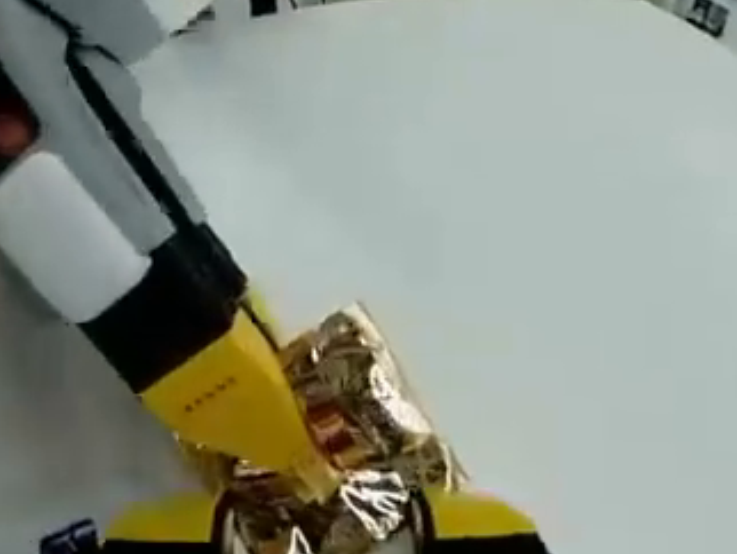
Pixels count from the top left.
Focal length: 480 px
The z-distance from the camera to the white table at 669,264 is 20 centimeters.
Of the two, the spot at pixel 543,431 and the spot at pixel 493,291, the farther is the spot at pixel 493,291.
Out of the spot at pixel 113,262 and the spot at pixel 436,106, closest to the camera is the spot at pixel 113,262.
Measured from the camera, the spot at pixel 651,140 is 28 centimeters away.
Of the two, the spot at pixel 664,410 and the spot at pixel 12,536, the one nearest the camera is the spot at pixel 12,536.
